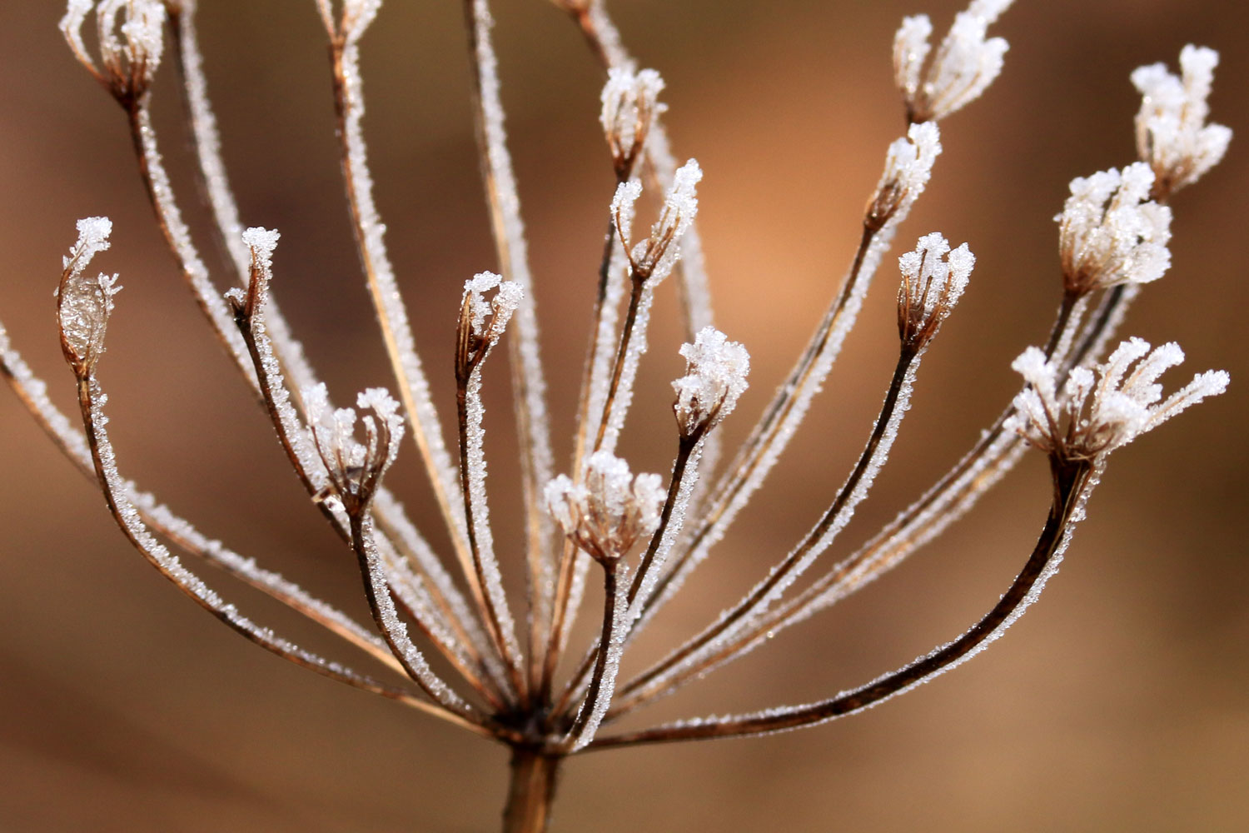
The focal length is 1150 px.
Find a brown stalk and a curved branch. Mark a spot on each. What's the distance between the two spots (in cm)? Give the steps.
Brown stalk: at (379, 294), depth ≈ 6.3 cm
Curved branch: at (927, 665), depth ≈ 5.2 cm
Offset across the image ≈ 3.2 cm
Depth offset = 6.3 - 5.2 = 1.1 cm
Distance = √(offset across the image² + depth offset²) = √(3.2² + 1.1²) = 3.4 cm
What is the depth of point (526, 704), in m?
0.062
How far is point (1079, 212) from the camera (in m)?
0.056
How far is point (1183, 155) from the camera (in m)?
0.063
